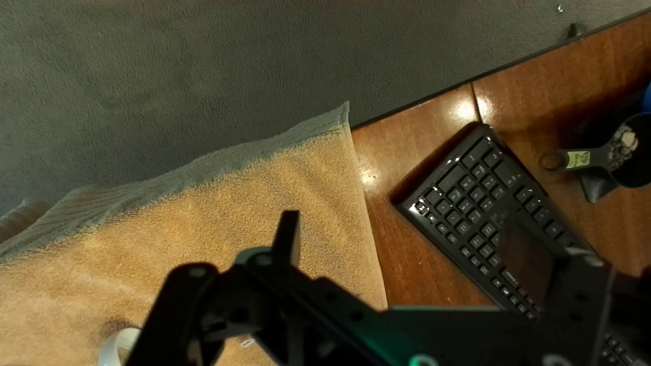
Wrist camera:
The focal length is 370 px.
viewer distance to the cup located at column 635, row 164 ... 42.4cm
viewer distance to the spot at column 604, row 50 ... 41.2cm
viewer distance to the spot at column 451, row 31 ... 112.3cm
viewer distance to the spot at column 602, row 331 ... 8.2cm
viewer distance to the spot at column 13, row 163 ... 108.5cm
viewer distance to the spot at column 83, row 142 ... 109.3cm
